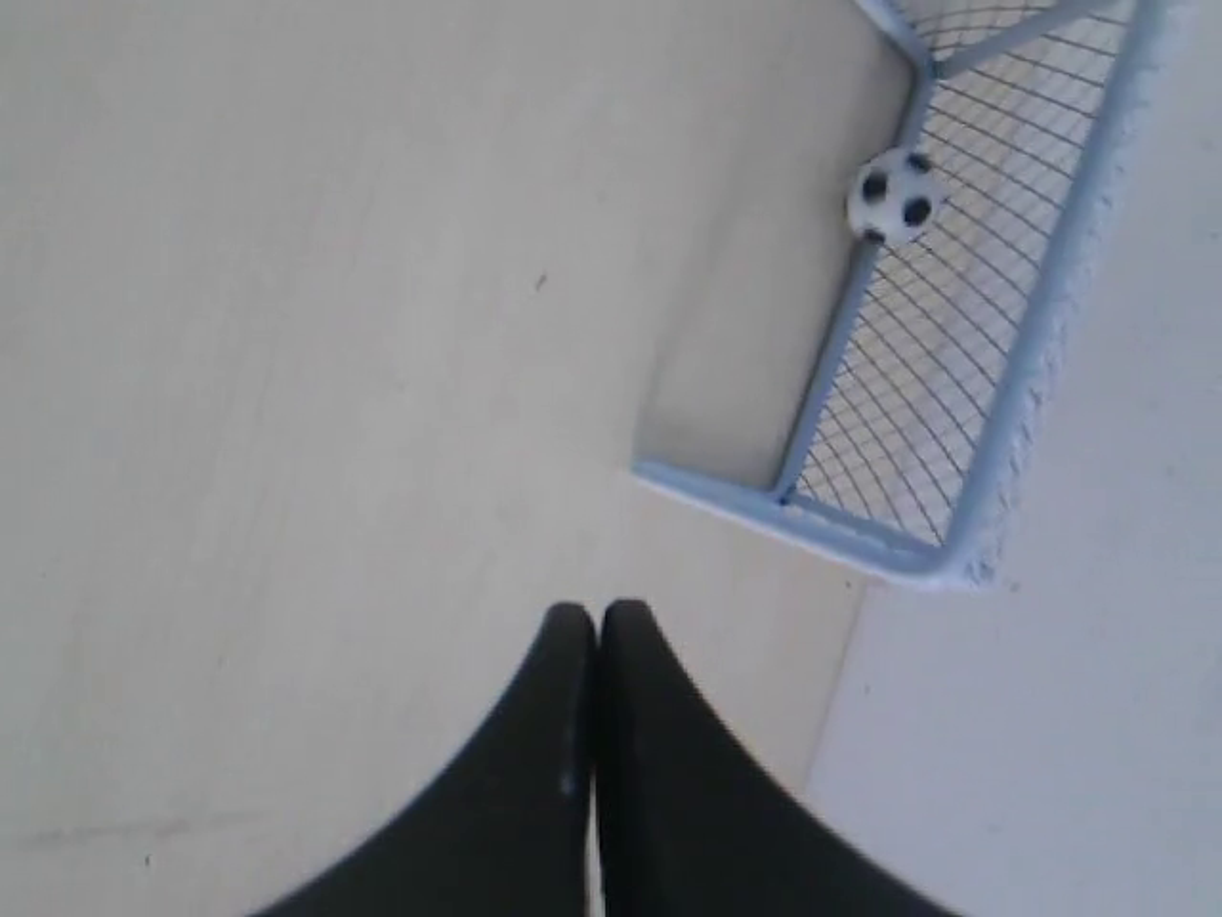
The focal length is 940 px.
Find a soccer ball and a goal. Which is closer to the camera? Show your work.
Soccer ball: pixel (892, 197), depth ≈ 38.1 cm
Goal: pixel (802, 518), depth ≈ 29.1 cm
Compare the depths: 29.1 < 38.1
Answer: goal
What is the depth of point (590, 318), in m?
0.305
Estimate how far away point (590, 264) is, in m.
0.300
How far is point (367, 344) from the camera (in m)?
0.255
